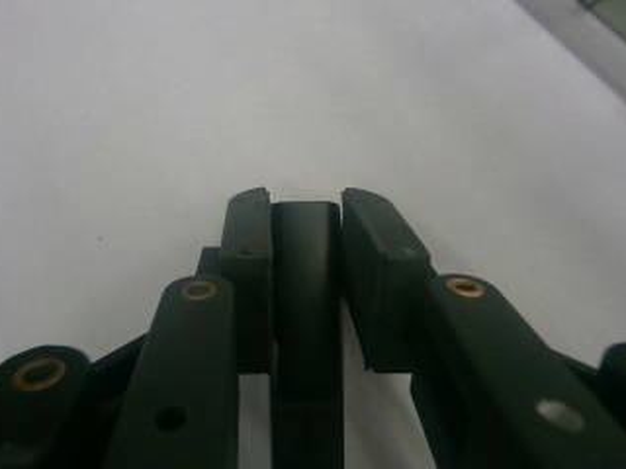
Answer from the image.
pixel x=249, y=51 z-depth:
130 mm.
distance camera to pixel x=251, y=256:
75 mm.
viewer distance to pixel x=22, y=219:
114 mm.
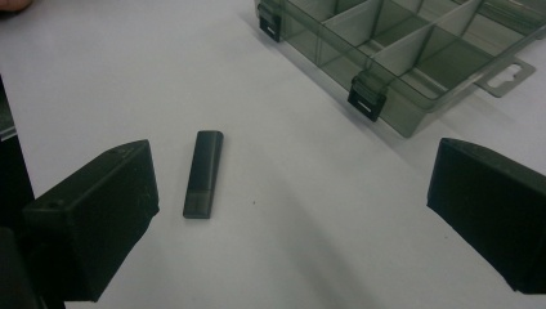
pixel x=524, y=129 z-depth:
193 mm.
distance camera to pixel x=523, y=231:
62 mm.
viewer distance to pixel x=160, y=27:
280 mm.
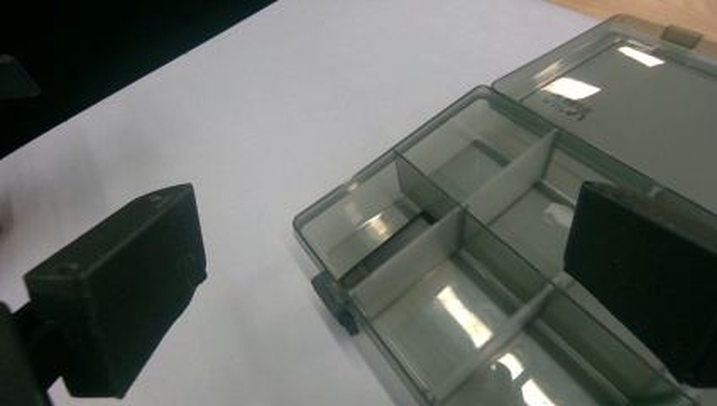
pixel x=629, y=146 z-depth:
199 mm.
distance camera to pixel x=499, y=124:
216 mm.
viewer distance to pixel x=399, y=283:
175 mm.
